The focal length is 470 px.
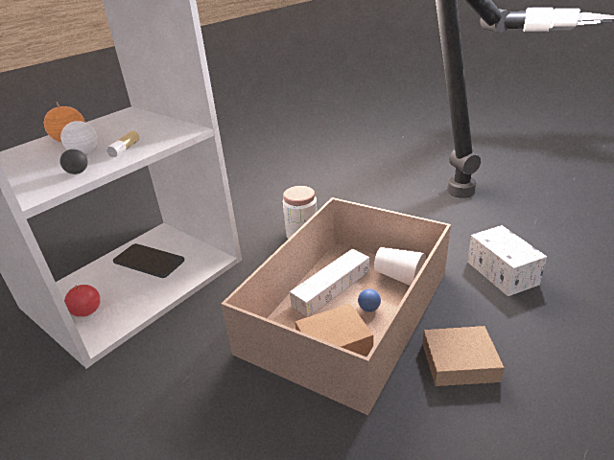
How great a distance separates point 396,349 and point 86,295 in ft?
1.906

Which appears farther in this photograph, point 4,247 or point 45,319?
point 45,319

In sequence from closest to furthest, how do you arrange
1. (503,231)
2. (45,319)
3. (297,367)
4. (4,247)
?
(297,367) < (4,247) < (45,319) < (503,231)

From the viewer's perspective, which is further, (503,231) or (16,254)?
(503,231)

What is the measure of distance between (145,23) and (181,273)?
49.7 centimetres

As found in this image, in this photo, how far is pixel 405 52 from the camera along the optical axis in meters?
2.548

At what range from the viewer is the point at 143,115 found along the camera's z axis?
3.217 ft

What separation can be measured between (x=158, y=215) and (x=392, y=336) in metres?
0.775

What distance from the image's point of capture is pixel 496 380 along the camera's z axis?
0.744 metres

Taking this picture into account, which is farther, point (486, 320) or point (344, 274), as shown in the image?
point (344, 274)

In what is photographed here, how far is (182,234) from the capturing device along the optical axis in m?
1.150

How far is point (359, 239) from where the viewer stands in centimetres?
104.7

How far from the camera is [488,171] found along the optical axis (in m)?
1.344

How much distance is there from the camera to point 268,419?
0.720 meters

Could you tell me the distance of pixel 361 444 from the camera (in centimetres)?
67.6

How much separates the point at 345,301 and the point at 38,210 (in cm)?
54.7

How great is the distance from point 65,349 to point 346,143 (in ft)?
3.425

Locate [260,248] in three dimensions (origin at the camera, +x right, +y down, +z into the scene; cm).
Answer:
(-10.8, 4.3, 109.9)

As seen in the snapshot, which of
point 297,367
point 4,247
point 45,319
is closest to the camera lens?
point 297,367

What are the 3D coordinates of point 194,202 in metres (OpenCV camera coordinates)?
(-0.251, -0.061, 1.058)

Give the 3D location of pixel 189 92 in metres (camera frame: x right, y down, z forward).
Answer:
(-0.218, -0.256, 0.881)

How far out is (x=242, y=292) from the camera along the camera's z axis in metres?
0.805

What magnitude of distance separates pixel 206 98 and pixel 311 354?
1.596 feet
